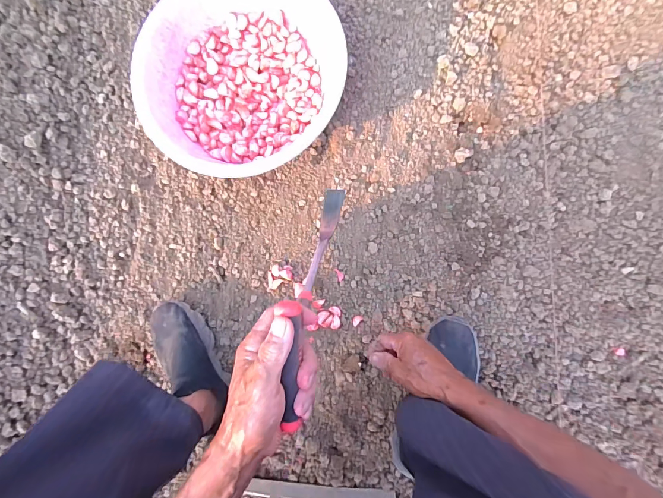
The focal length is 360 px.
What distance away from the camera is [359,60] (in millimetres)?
703

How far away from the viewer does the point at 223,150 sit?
26.04 inches

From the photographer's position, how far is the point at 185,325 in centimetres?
65.1

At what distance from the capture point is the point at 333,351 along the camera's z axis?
0.690 m

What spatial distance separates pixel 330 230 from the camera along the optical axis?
514mm

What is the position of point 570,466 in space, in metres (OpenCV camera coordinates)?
(0.227, 0.206, 0.364)

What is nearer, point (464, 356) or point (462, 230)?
point (464, 356)

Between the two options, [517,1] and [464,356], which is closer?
[464,356]

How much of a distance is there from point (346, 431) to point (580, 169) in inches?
25.23

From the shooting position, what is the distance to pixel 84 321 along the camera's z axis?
0.704 meters

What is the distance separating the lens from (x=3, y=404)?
0.650 m

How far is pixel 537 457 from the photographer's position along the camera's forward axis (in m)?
0.378

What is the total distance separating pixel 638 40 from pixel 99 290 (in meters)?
1.118

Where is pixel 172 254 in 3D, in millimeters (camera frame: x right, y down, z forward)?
(-324, 10, 717)

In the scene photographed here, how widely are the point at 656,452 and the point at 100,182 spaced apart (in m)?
1.145

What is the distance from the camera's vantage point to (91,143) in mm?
729

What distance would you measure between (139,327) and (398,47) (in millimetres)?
754

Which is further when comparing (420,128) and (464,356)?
(420,128)

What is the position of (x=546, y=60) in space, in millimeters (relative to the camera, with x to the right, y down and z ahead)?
(397, -349, 677)

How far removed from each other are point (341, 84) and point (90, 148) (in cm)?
54.7

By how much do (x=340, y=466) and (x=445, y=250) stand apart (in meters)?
0.441
